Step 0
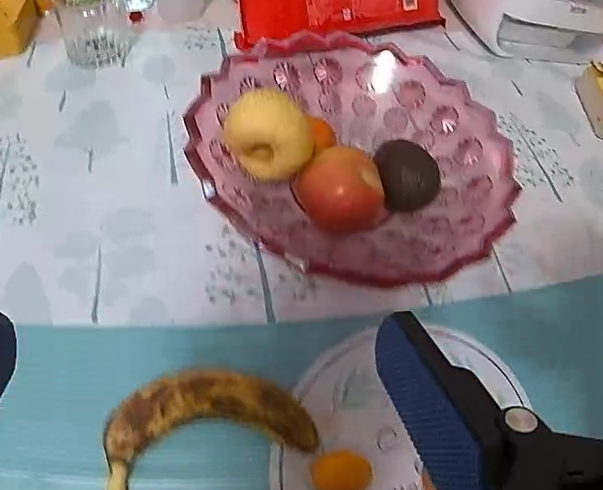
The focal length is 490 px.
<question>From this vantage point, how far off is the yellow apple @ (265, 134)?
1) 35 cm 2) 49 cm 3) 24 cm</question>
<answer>1) 35 cm</answer>
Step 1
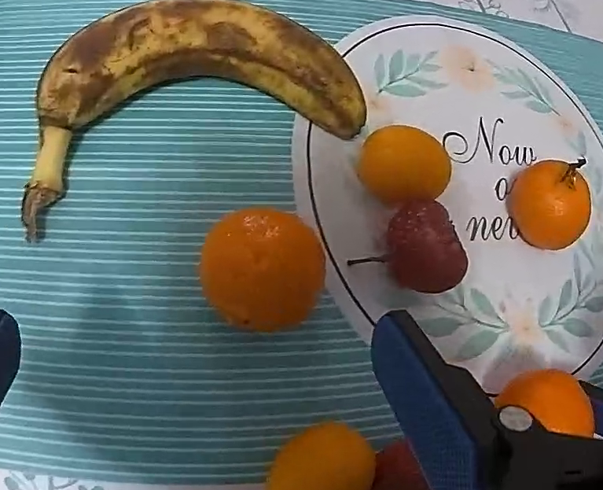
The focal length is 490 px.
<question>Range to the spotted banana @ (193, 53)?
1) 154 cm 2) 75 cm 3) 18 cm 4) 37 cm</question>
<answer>3) 18 cm</answer>
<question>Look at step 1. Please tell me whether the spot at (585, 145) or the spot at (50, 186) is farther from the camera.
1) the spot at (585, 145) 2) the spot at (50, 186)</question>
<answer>1) the spot at (585, 145)</answer>
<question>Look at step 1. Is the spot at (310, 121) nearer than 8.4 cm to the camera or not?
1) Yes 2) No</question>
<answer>2) No</answer>
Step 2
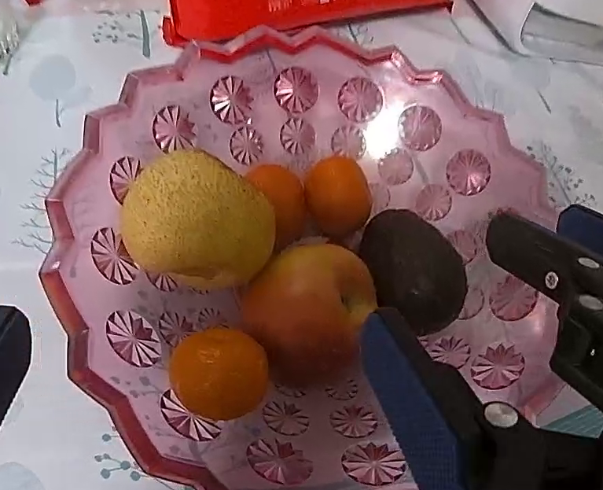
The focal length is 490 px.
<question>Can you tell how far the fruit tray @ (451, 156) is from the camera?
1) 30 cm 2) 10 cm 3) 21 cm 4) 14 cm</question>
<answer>1) 30 cm</answer>
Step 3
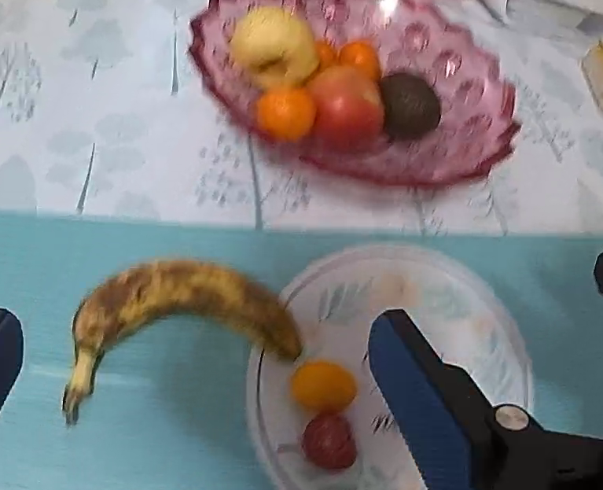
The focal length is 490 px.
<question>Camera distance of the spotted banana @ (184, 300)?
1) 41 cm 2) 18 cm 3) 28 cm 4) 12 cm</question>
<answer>3) 28 cm</answer>
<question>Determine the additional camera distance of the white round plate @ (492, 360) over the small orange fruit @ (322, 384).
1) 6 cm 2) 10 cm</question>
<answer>1) 6 cm</answer>
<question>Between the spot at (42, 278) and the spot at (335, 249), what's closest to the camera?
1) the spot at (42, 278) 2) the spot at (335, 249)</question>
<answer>1) the spot at (42, 278)</answer>
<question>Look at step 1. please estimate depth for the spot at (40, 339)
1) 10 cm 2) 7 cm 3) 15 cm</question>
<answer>3) 15 cm</answer>
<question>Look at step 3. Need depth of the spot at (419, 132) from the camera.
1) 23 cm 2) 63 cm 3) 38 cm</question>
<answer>3) 38 cm</answer>
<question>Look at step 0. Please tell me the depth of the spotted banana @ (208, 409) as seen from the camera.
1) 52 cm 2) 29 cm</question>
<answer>2) 29 cm</answer>
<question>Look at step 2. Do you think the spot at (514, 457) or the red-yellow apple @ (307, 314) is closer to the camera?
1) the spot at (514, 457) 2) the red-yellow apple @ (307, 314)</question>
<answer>1) the spot at (514, 457)</answer>
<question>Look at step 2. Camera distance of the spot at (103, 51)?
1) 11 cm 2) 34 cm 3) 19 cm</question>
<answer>2) 34 cm</answer>
